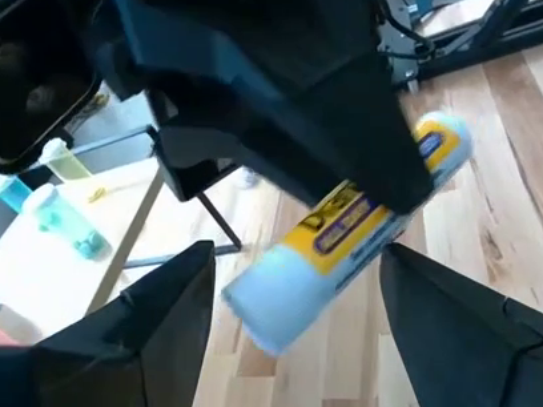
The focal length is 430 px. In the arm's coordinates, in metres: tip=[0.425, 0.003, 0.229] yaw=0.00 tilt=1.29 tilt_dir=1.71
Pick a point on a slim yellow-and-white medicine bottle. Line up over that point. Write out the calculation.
Slim yellow-and-white medicine bottle: pixel (344, 233)
Spot straight below the gripper: (306, 263)
Gap right in the picture ~ 0.012 m
Gap up in the picture ~ 0.000 m
Picture right, in the arm's axes = (cos(yaw), sin(yaw)) = (cos(0.00), sin(0.00)) = (1.000, 0.000)
Picture up, in the arm's axes = (-sin(yaw), cos(yaw)) = (0.000, 1.000)
Move = gap right * picture right + gap up * picture up = 0.012 * (1.000, 0.000) + 0.000 * (0.000, 1.000) = (0.012, 0.000) m
Target = tip + move = (0.425, 0.003) + (0.012, 0.000) = (0.437, 0.003) m
Length of the move = sqrt(0.012**2 + 0.000**2) = 0.012 m
Lined up before moving (within 0.02 m)? 0.012 < 0.02, so yes
